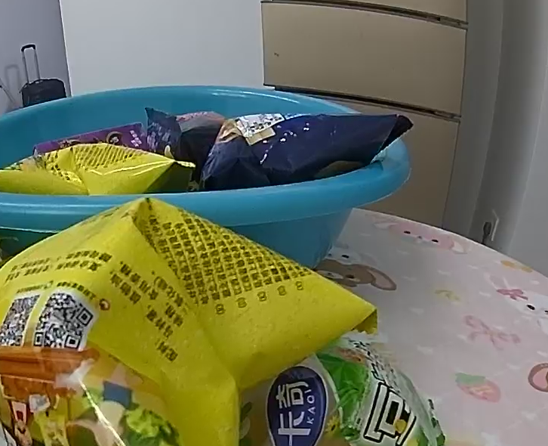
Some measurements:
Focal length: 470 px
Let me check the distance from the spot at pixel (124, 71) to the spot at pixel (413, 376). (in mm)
~1847 millimetres
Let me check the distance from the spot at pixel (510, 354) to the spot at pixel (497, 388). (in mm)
~40 millimetres
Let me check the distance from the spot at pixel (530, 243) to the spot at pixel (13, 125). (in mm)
~1411 millimetres
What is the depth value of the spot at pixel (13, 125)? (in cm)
~37 centimetres
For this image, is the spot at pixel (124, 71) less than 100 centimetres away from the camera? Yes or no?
no
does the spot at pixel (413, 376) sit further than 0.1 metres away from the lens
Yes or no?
yes
